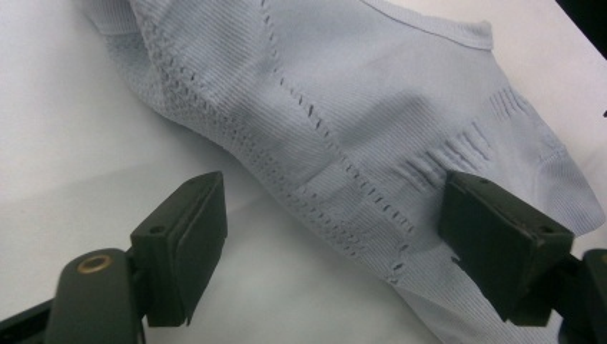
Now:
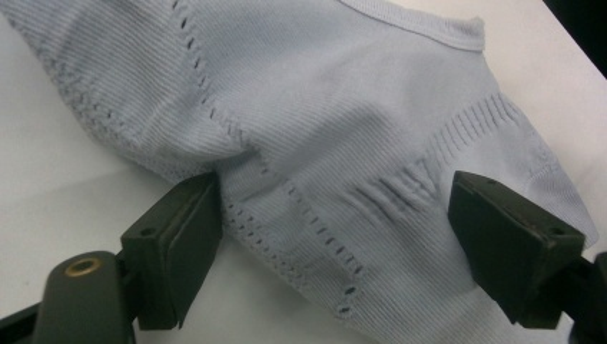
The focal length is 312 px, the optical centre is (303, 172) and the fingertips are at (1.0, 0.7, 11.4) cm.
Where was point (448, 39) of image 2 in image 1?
[463, 39]
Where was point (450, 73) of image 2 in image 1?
[468, 68]
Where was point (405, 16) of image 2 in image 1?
[425, 21]
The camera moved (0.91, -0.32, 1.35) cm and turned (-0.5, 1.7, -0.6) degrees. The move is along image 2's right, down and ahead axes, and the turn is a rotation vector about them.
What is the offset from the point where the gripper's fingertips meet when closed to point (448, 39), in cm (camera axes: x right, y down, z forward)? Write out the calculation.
Match in image 1: (463, 39)
Lens distortion: small
Corrected for the turn = (463, 39) rotated by (0.5, -1.7, 0.6) degrees = (453, 39)
Parallax in x = 453 − 448 = 5 px, too small to triangulate
Depth by eye ≈ 12.1 cm
Right of the camera = (x − centre x) × depth ÷ focal length = (448 − 303) × 12.1 ÷ 312 = 5.6 cm
Down from the camera = (y − centre y) × depth ÷ focal length = (39 − 172) × 12.1 ÷ 312 = -5.2 cm
Offset = (right, down, depth) − fingertips = (5.6, -5.2, 12.1) − (1.0, 0.7, 11.4) = (4.6, -5.9, 0.7) cm
If I closed now, would that point be between the fingertips? no
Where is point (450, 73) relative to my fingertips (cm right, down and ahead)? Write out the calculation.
Match in image 1: (468, 68)
Lens distortion: small
Corrected for the turn = (468, 68) rotated by (0.5, -1.7, 0.6) degrees = (458, 68)
Parallax in x = 458 − 450 = 8 px, too small to triangulate
Depth by eye ≈ 11.8 cm
Right of the camera = (x − centre x) × depth ÷ focal length = (450 − 303) × 11.8 ÷ 312 = 5.6 cm
Down from the camera = (y − centre y) × depth ÷ focal length = (73 − 172) × 11.8 ÷ 312 = -3.7 cm
Offset = (right, down, depth) − fingertips = (5.6, -3.7, 11.8) − (1.0, 0.7, 11.4) = (4.6, -4.4, 0.4) cm
If I closed now, would that point be between the fingertips? no
